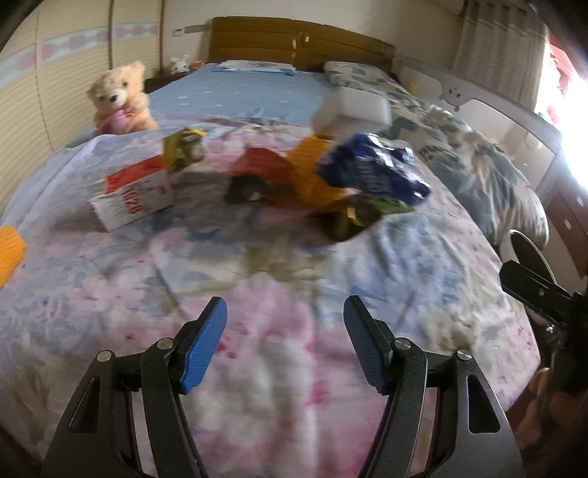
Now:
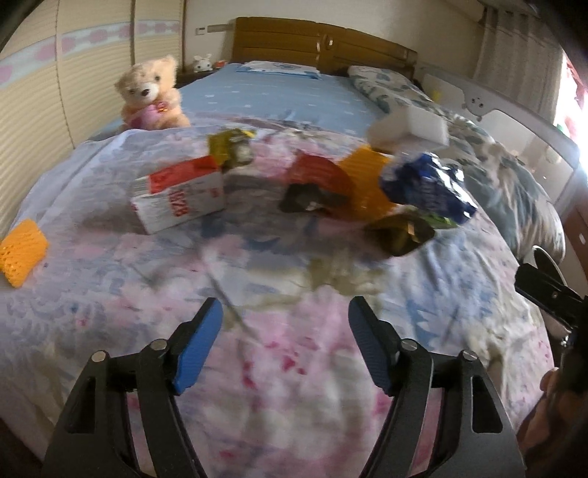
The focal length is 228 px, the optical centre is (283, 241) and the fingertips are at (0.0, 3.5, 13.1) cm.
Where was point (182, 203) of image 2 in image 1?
[134, 201]
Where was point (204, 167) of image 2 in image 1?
[151, 167]
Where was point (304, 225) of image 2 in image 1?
[245, 215]
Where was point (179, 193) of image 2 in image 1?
[131, 192]
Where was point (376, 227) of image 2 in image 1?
[318, 213]
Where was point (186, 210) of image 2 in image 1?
[139, 208]
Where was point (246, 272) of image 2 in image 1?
[188, 261]
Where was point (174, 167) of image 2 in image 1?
[128, 169]
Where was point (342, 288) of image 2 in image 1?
[278, 274]
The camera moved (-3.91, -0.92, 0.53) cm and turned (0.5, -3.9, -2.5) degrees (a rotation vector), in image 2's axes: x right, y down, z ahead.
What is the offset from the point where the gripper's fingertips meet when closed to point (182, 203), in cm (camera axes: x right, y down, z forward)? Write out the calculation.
Same point in image 1: (134, 201)
Lens distortion: too large to triangulate
Depth ~ 19.0 cm
Right of the camera ~ -9.2 cm
Down from the camera ~ -3.4 cm
Offset = (right, down, depth) - fingertips = (-9.2, -3.4, 19.0) - (0.0, 3.5, 13.1) = (-9.2, -6.9, 5.9) cm
Between the fingers? no
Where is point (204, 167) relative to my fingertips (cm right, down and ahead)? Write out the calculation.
Same point in image 1: (151, 167)
Lens distortion: too large to triangulate
Depth ~ 18.6 cm
Right of the camera ~ -7.0 cm
Down from the camera ~ -6.5 cm
Offset = (right, down, depth) - fingertips = (-7.0, -6.5, 18.6) - (0.0, 3.5, 13.1) = (-7.0, -10.0, 5.5) cm
Between the fingers? no
